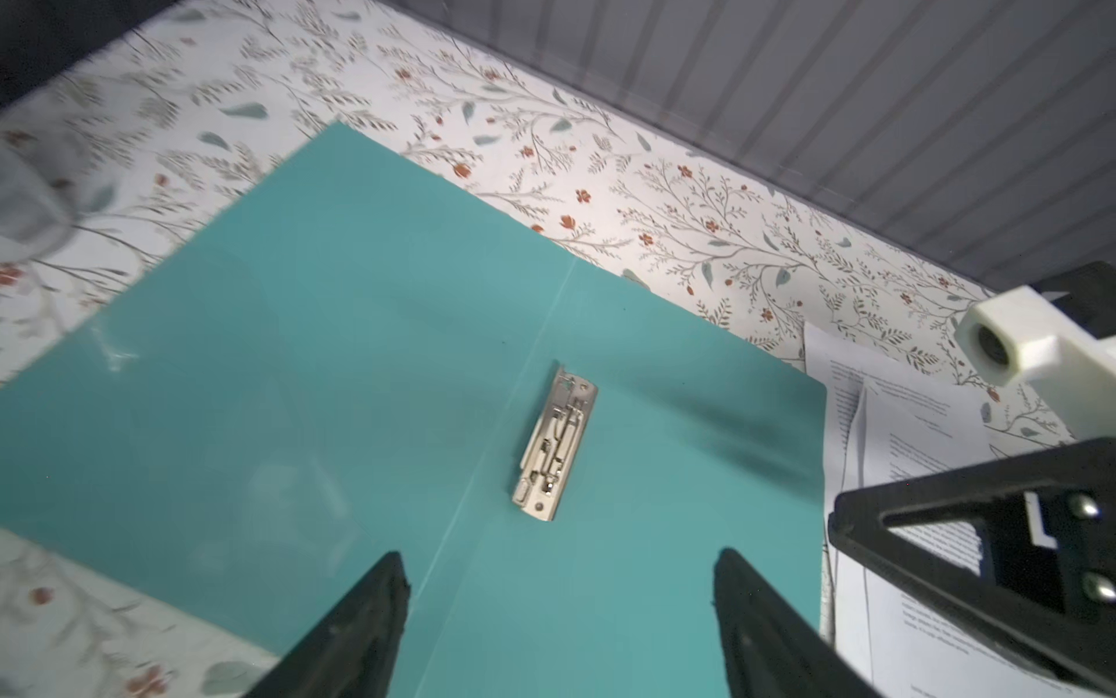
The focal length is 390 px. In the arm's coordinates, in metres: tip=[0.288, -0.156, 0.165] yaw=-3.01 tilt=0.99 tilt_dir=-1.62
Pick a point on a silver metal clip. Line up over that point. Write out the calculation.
Silver metal clip: pixel (560, 427)
Going straight down, the gripper lands at: (480, 578)
Gap right in the image ≈ 0.047 m
Gap up in the image ≈ 0.086 m
Image right, in the arm's axes = (cos(yaw), sin(yaw)) = (cos(-3.01), sin(-3.01)) = (-0.991, -0.131)
Image up, in the arm's axes = (-sin(yaw), cos(yaw)) = (0.131, -0.991)
Move = gap right · image right + gap up · image up = 0.047 · (-0.991, -0.131) + 0.086 · (0.131, -0.991) = (-0.035, -0.091) m
Target = tip + move = (0.288, -0.156) + (-0.035, -0.091) = (0.253, -0.247) m
Length of the move = √((-0.035)² + (-0.091)²) = 0.097 m
Lined up before the move (within 0.02 m)? 0.097 ≥ 0.02, so no
